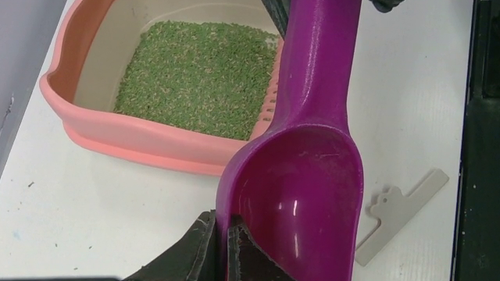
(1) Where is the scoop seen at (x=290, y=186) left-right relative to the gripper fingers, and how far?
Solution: It's 29 mm to the right.
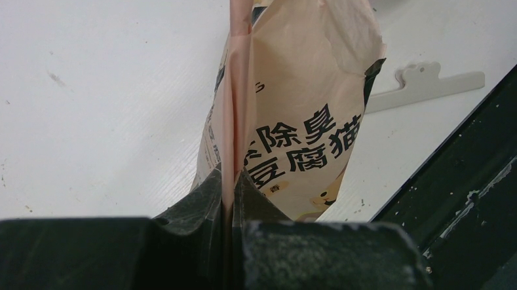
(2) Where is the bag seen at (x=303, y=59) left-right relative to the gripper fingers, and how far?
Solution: It's 35 mm to the right.
